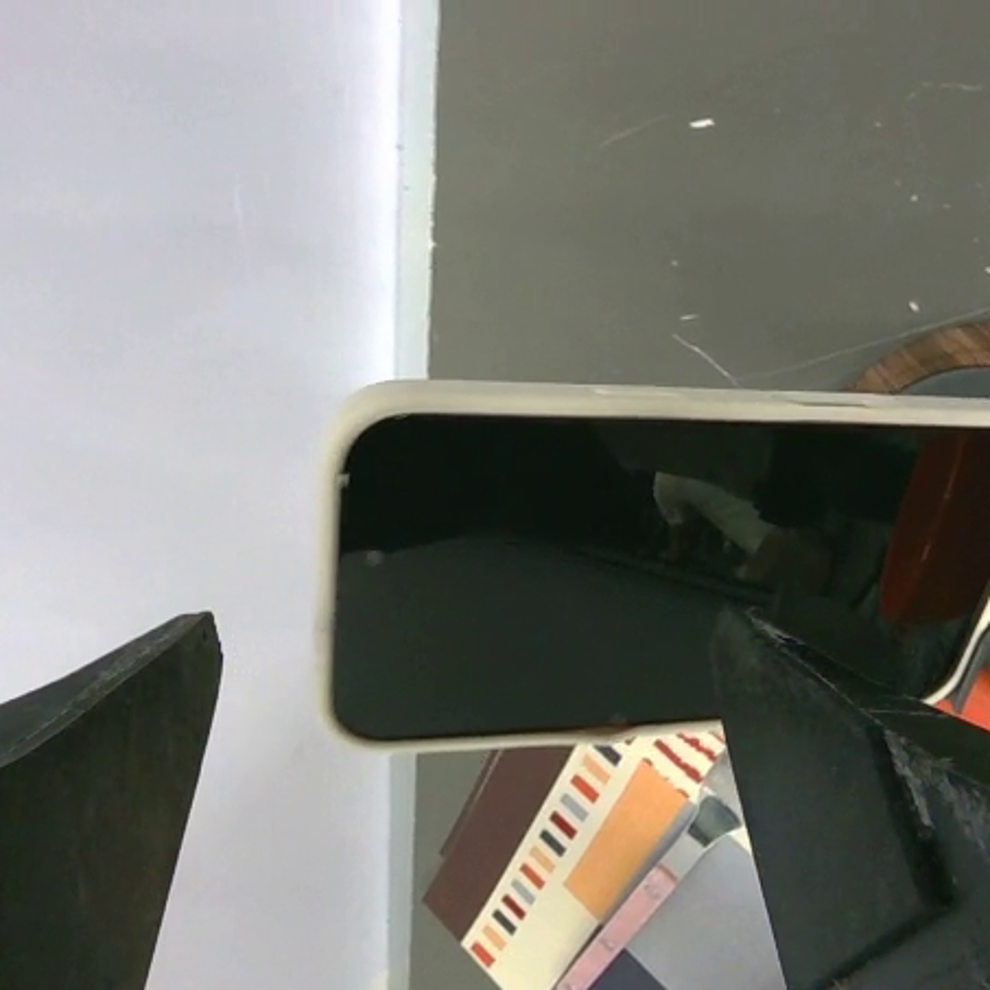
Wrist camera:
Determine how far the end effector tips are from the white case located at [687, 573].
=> About 0.048 m.
